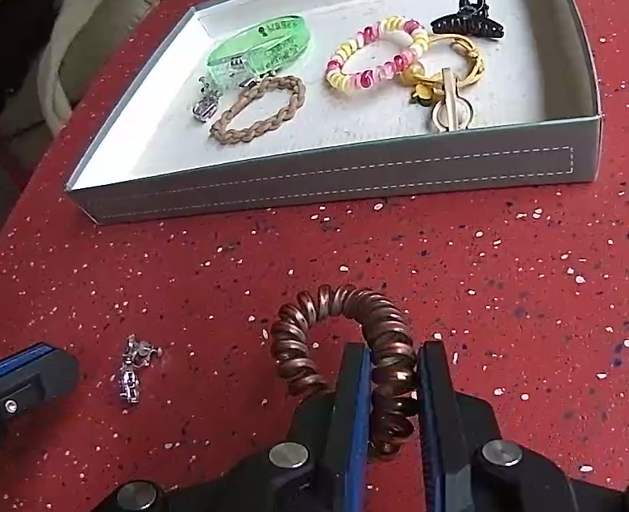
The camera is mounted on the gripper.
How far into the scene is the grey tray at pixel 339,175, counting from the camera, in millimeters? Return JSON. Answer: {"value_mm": 212}
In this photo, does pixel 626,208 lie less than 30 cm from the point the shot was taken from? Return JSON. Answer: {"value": true}
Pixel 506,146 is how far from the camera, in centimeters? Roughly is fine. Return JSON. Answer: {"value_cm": 17}
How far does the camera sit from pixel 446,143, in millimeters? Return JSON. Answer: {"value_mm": 181}
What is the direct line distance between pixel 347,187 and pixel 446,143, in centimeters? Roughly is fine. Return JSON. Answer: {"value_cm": 5}
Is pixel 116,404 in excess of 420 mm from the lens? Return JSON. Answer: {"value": false}
